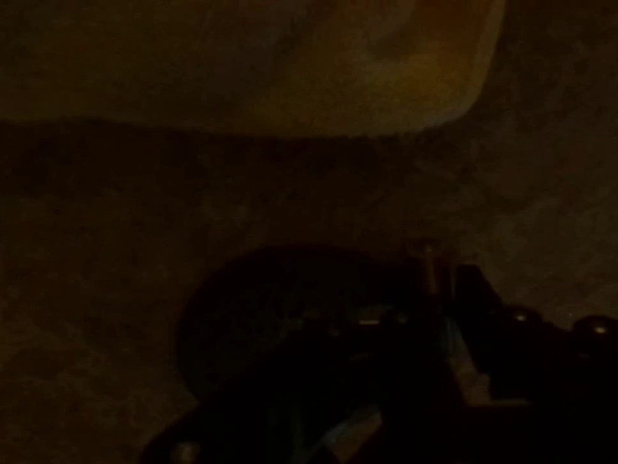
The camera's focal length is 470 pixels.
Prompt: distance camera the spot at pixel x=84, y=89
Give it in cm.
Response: 11.7

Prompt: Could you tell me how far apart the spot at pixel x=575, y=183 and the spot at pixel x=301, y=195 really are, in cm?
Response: 9.8

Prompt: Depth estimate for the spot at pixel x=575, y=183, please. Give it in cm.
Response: 16.1

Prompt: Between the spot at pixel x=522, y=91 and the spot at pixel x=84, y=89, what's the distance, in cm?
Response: 12.4

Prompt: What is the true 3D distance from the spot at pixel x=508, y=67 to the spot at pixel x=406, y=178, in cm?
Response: 4.6

